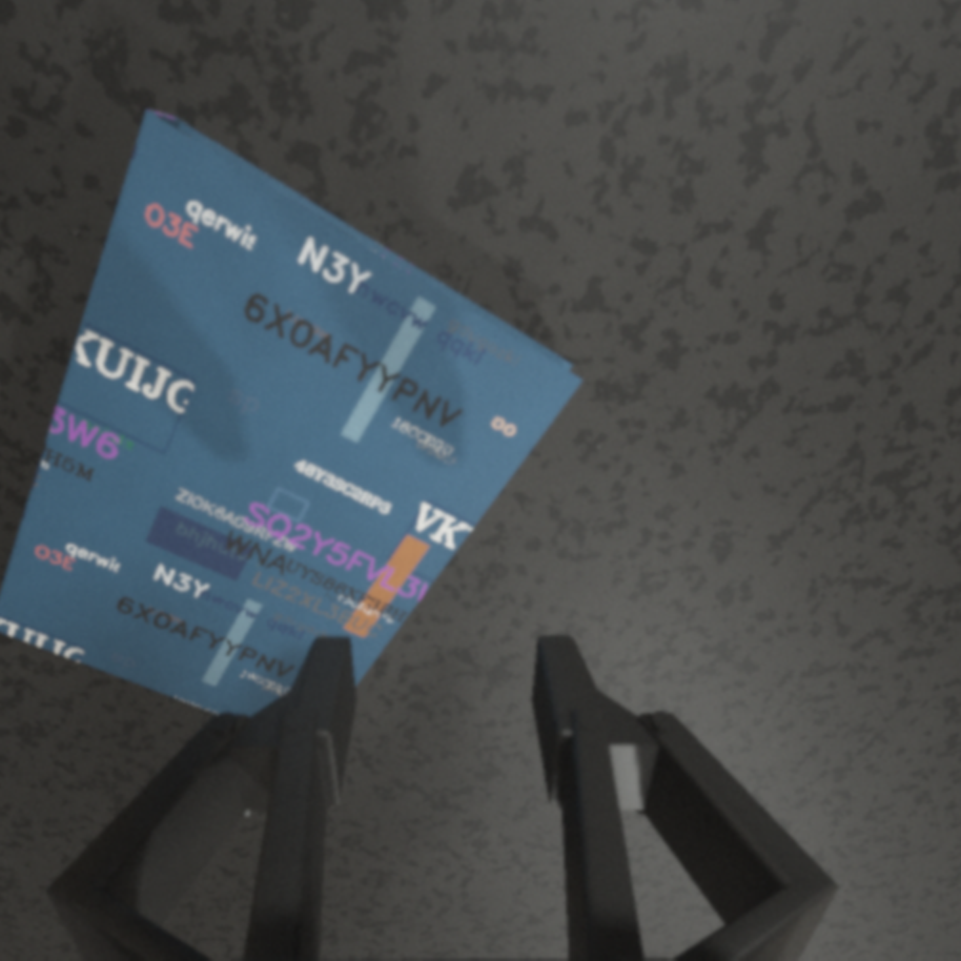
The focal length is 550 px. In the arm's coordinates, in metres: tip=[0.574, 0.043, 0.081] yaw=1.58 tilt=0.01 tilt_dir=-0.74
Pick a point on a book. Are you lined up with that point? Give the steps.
Book: pixel (259, 436)
Spot straight below the gripper: (445, 549)
Error right in the picture ≈ -0.052 m
Error up in the picture ≈ 0.048 m
Picture right, in the arm's axes = (cos(yaw), sin(yaw)) = (cos(1.58), sin(1.58)) = (-0.009, 1.000)
Picture up, in the arm's axes = (-sin(yaw), cos(yaw)) = (-1.000, -0.009)
Move = error right × picture right + error up × picture up = -0.052 × (-0.009, 1.000) + 0.048 × (-1.000, -0.009) = (-0.048, -0.052) m
Goal = tip + move = (0.574, 0.043) + (-0.048, -0.052) = (0.526, -0.009) m
Distance to move = √((-0.048)² + (-0.052)²) = 0.071 m
Lined up (within 0.02 m)? 0.071 ≥ 0.02, so no
